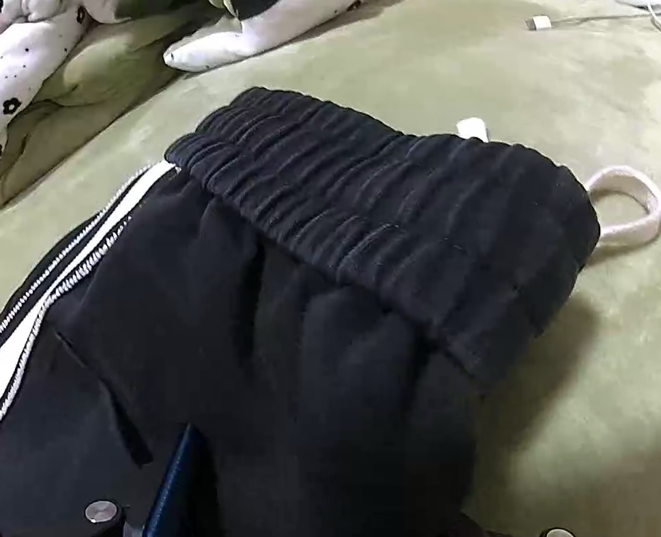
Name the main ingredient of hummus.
Chickpeas
distance camera the pants at (x=297, y=339)
In metres, please.
About 0.088 m.
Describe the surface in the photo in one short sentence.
It is a soft, pale green fabric surface, like a bed cover.
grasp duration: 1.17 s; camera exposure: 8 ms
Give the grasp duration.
1.17 s
Check which of the point at (x=177, y=529) and the point at (x=93, y=411) is farther from the camera.
The point at (x=93, y=411).
How far is the point at (x=622, y=408) from where the picture was taken? In metres, please.
About 0.086 m.
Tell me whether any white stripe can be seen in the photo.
Yes, on the left
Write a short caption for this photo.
Black garment with gathered waistband
depth of the point at (x=179, y=213)
In metres, please.
About 0.117 m.
